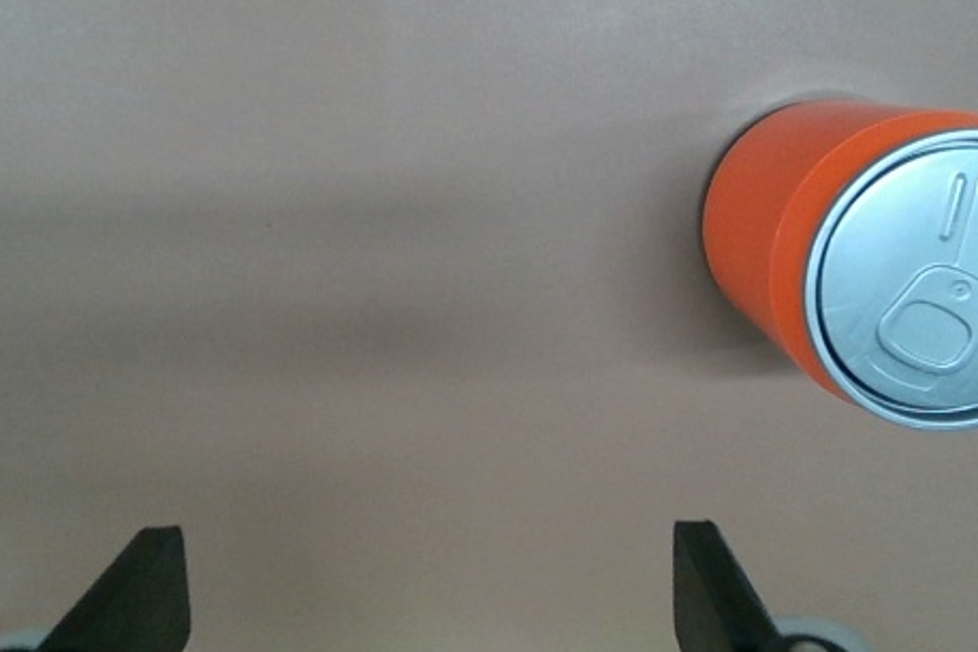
Please give the three-axis offset from the jaws to the orange can. Answer in a sentence.
Go 25.1 cm to the right, 1.7 cm up and 28.3 cm forward.
